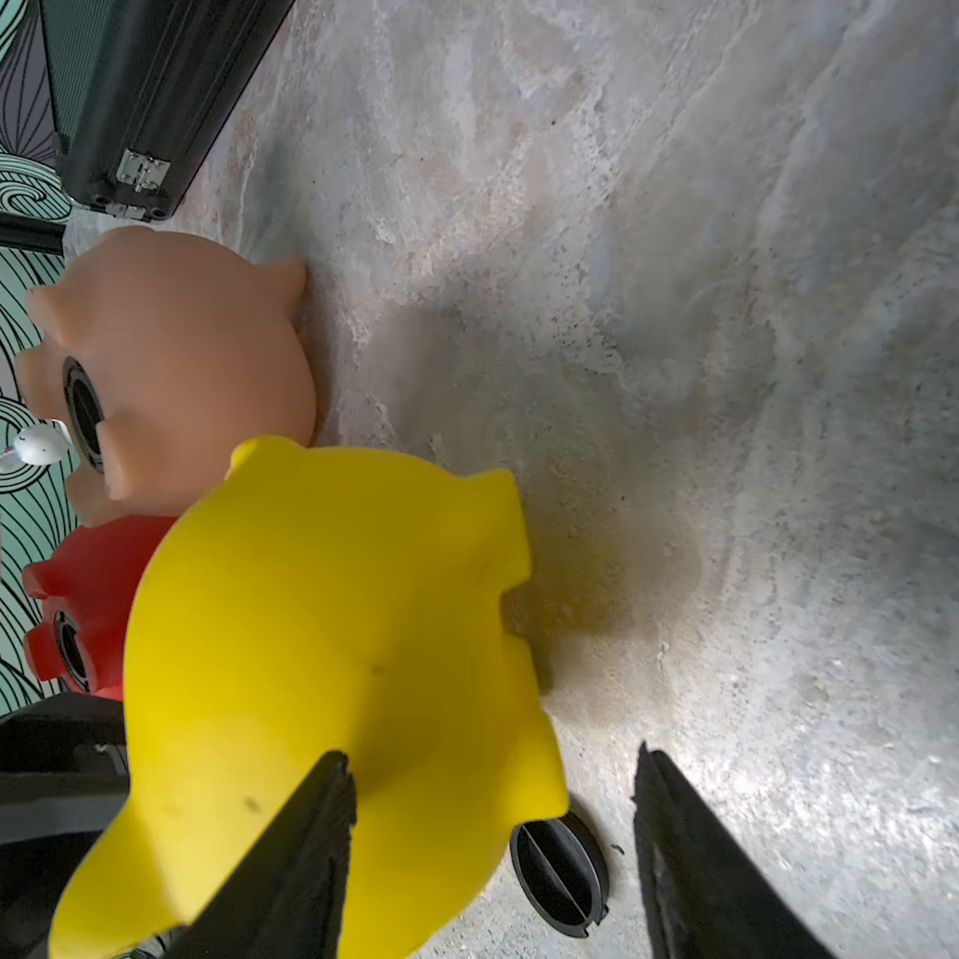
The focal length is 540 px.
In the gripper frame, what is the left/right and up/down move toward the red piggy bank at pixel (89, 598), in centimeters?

20.0 cm left and 8.7 cm down

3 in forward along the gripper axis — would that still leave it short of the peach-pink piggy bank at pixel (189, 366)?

yes

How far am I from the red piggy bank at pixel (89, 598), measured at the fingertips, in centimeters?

about 26.6 cm

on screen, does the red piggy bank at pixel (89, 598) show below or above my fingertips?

above

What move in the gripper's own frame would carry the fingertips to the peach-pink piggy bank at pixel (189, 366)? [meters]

0.111 m left, 0.031 m up and 0.134 m forward

